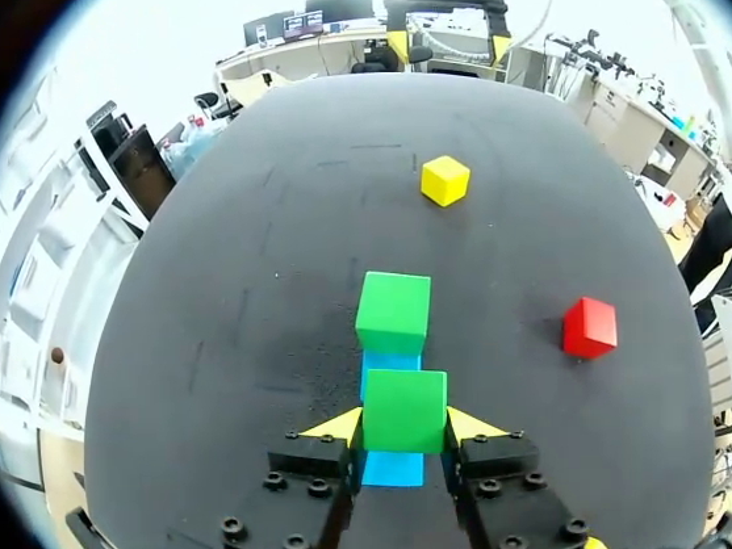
check: width of the smooth green cube located at 405,407 < 0.04 metres?
(A) Yes
(B) No
A

How far is the smooth green cube located at 405,407 from me, looking through this camera?
(A) 0.054 metres
(B) 0.256 metres
(C) 0.153 metres
(D) 0.091 metres
D

